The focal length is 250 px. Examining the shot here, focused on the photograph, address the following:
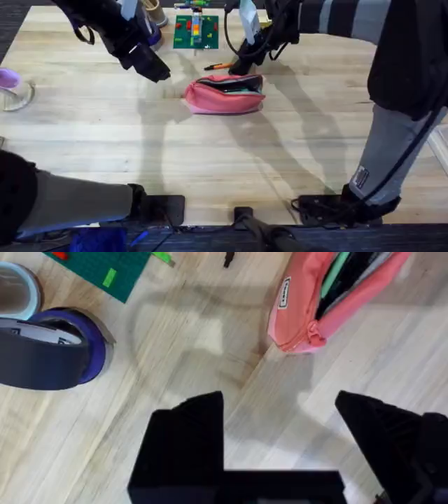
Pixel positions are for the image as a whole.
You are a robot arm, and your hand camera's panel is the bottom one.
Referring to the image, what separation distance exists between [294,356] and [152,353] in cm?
20.4

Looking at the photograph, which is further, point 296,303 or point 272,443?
point 272,443

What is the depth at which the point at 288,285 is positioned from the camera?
304 millimetres

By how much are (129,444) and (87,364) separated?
0.15 metres

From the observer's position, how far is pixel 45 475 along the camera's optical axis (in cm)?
40.4

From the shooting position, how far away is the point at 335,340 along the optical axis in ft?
1.19

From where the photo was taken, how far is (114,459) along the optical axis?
0.40 m

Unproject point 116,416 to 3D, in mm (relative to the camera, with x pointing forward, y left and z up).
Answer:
(385, 159, -55)

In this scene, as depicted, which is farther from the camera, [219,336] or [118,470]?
[118,470]

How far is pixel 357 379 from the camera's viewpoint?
375 mm

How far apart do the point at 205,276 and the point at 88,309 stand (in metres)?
0.17

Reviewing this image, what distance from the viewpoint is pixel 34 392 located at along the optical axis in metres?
0.38

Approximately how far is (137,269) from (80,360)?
0.15 m

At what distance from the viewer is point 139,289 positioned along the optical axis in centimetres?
34.7

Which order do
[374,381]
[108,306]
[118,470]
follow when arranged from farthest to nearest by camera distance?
[118,470], [374,381], [108,306]

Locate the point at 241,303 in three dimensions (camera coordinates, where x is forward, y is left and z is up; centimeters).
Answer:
(35.2, -2.6, 10.6)

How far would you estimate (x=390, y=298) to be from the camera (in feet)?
1.16
